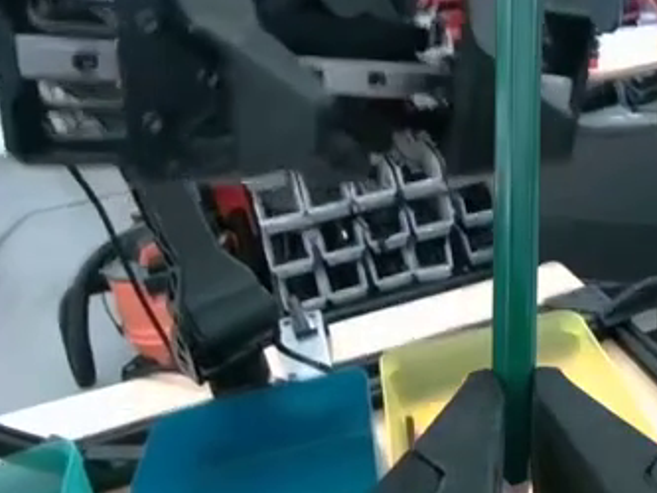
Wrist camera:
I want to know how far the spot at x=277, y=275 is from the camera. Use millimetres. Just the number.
2273
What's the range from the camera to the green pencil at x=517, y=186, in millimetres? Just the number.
97
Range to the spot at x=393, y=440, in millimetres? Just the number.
543
